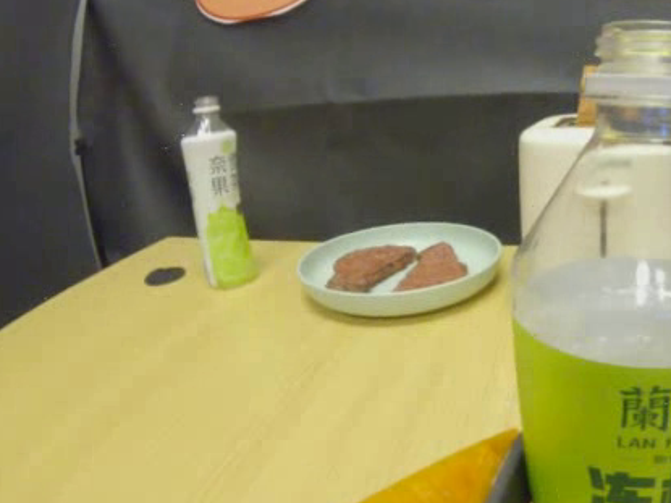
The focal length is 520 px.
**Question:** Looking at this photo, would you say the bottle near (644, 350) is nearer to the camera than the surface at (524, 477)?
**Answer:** yep

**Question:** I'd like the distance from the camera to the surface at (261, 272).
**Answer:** 610mm

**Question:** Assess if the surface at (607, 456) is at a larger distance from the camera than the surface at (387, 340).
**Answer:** nope

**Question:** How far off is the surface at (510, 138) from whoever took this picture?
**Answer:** 586mm

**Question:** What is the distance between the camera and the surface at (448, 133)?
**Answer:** 619mm

